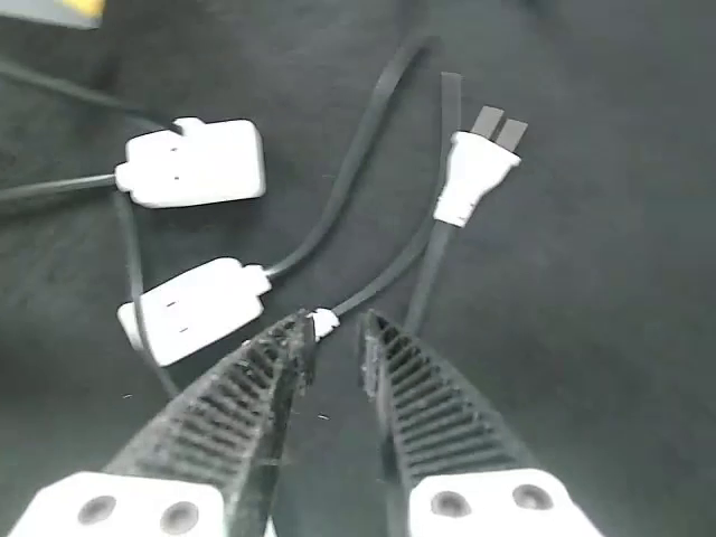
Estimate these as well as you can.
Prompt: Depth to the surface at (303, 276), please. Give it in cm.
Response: 22.4 cm

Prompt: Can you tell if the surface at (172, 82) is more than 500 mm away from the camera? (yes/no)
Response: no

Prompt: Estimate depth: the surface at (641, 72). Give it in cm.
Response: 23.5 cm

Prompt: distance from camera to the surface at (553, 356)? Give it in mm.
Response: 232 mm

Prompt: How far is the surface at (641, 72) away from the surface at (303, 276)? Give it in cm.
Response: 18.2 cm

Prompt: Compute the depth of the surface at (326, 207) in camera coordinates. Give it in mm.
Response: 225 mm

